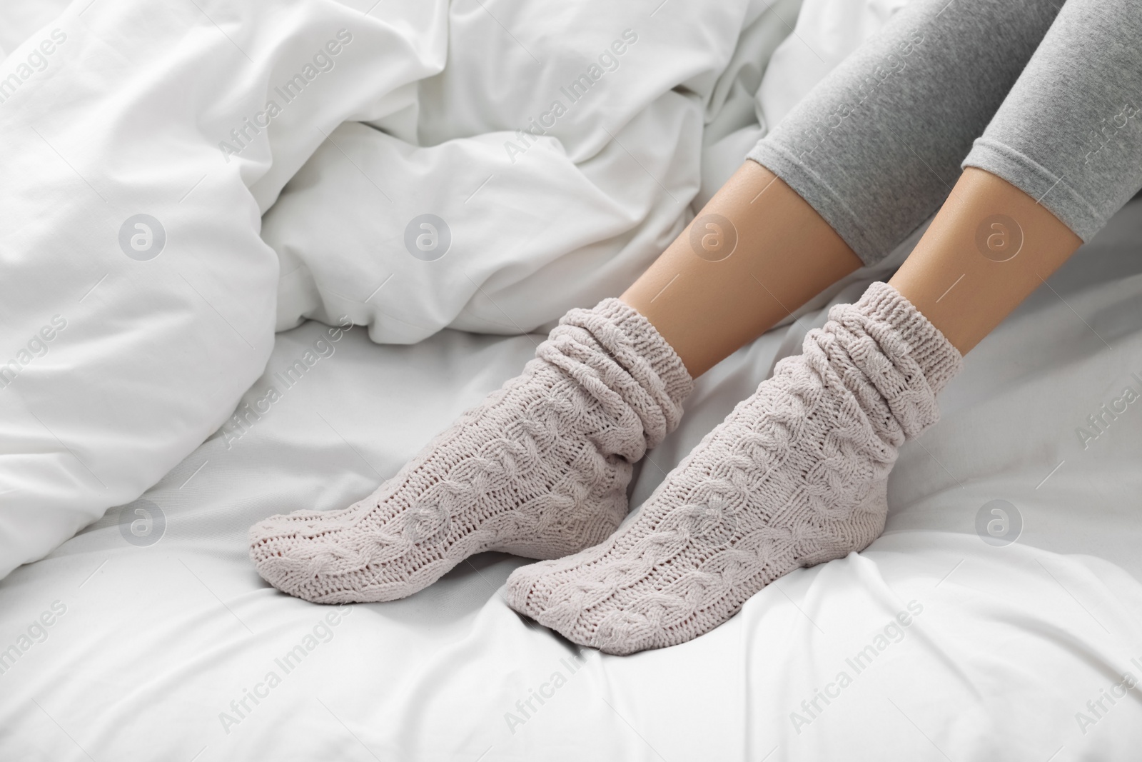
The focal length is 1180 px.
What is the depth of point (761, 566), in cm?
69.2
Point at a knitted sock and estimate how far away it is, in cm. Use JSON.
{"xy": [757, 485], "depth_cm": 68.3}
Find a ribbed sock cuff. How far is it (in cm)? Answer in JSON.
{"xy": [644, 345], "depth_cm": 71.9}
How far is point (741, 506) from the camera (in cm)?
68.4
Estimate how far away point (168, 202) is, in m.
0.705
